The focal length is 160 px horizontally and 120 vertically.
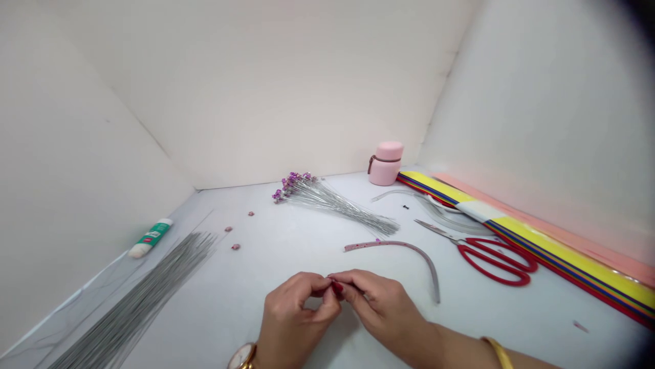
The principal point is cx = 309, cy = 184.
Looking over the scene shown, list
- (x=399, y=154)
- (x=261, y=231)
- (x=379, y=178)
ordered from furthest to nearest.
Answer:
1. (x=379, y=178)
2. (x=399, y=154)
3. (x=261, y=231)

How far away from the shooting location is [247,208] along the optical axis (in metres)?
0.447

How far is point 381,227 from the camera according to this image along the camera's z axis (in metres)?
0.338

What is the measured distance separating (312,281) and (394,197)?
1.169 feet

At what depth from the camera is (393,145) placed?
0.423m

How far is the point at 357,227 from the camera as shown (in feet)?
1.131

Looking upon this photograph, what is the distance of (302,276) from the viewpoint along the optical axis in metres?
0.194

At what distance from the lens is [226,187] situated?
0.565 meters

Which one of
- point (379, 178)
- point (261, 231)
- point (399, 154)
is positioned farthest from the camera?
point (379, 178)

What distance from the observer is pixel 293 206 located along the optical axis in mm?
430

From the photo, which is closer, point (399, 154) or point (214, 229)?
point (214, 229)

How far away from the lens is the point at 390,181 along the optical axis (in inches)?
19.54

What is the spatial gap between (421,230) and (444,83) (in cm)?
53.7

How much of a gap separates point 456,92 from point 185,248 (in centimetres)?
84.7

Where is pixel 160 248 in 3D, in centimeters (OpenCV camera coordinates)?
(-31.6, 18.1, 33.9)

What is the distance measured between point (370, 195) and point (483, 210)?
0.759 feet

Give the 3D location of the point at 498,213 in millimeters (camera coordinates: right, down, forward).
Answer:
(394, 80, 329)

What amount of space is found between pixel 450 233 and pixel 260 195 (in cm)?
48.0

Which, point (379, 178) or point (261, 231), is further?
point (379, 178)

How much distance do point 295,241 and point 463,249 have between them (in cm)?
30.7

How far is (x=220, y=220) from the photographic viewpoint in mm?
407

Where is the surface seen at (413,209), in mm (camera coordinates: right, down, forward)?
(255, 81, 386)
